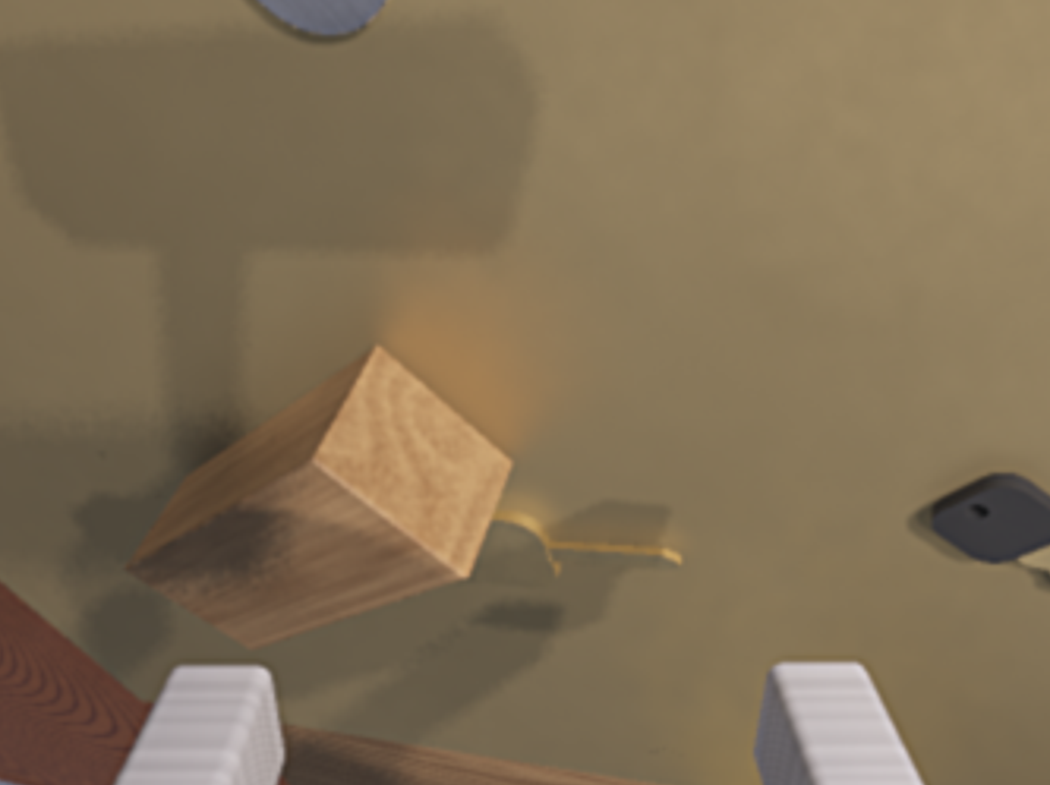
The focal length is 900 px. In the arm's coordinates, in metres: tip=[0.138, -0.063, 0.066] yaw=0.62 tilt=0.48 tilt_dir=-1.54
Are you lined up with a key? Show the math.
Key: pixel (537, 556)
Going straight down, the gripper lands at: (620, 385)
Offset right in the picture: about -0.014 m
Offset up in the picture: about -0.058 m
Picture right, in the arm's axes = (cos(yaw), sin(yaw)) = (cos(0.62), sin(0.62)) = (0.814, 0.581)
Picture up, in the arm's axes = (-sin(yaw), cos(yaw)) = (-0.581, 0.814)
Move = offset right * picture right + offset up * picture up = -0.014 * (0.814, 0.581) + (-0.058) * (-0.581, 0.814) = (0.022, -0.055) m
New position = tip + move = (0.138, -0.063) + (0.022, -0.055) = (0.160, -0.118) m
Distance to move = sqrt(0.022^2 + (-0.055)^2) = 0.059 m
Lined up (within 0.02 m)? 0.059 >= 0.02, so no
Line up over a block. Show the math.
Block: pixel (326, 509)
Going straight down, the gripper lands at: (620, 385)
Offset right in the picture: about -0.047 m
Offset up in the picture: about -0.017 m
Picture right, in the arm's axes = (cos(yaw), sin(yaw)) = (cos(0.62), sin(0.62)) = (0.814, 0.581)
Picture up, in the arm's axes = (-sin(yaw), cos(yaw)) = (-0.581, 0.814)
Move = offset right * picture right + offset up * picture up = -0.047 * (0.814, 0.581) + (-0.017) * (-0.581, 0.814) = (-0.028, -0.041) m
New position = tip + move = (0.138, -0.063) + (-0.028, -0.041) = (0.110, -0.104) m
Distance to move = sqrt((-0.028)^2 + (-0.041)^2) = 0.050 m
Lined up already (within 0.02 m)? 0.050 >= 0.02, so no
